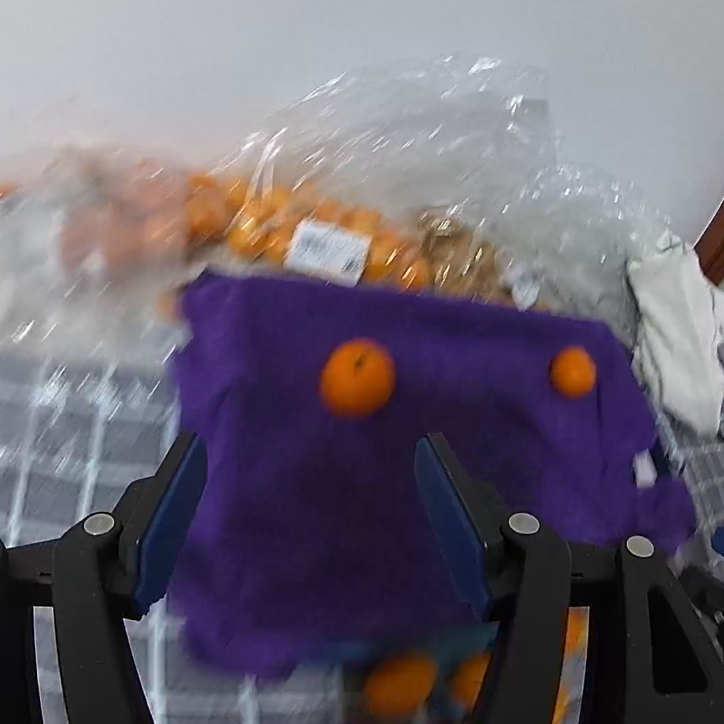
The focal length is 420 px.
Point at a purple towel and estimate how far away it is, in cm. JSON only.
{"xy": [312, 548], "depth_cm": 18.1}
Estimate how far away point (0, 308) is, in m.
0.208
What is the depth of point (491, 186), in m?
0.348
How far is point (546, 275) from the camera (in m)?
0.341
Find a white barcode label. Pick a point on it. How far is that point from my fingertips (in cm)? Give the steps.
Where the fingertips would meet: at (310, 442), depth ≈ 13.1 cm
White barcode label: at (327, 250), depth ≈ 31.8 cm
Forward = object depth − fingertip depth = 31.8 − 13.1 = 18.7 cm
Right of the fingertips ≈ 1.2 cm
Down from the fingertips ≈ -9.7 cm
Total distance = √(forward² + right² + down²) = √(18.7² + 1.2² + (-9.7)²) = 21.1 cm
